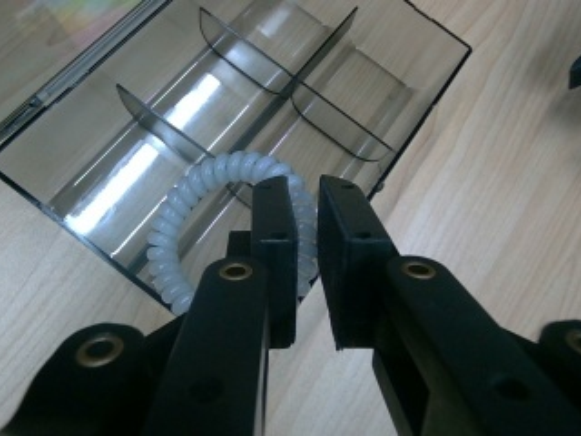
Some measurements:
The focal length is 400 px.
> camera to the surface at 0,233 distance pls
17.2 centimetres
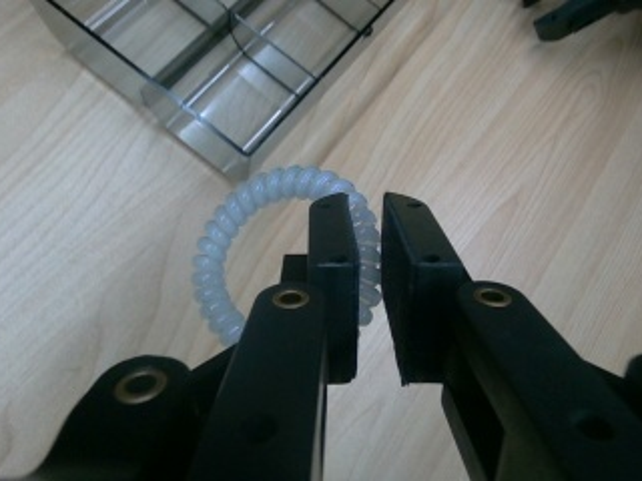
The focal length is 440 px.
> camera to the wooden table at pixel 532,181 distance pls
25.9 centimetres
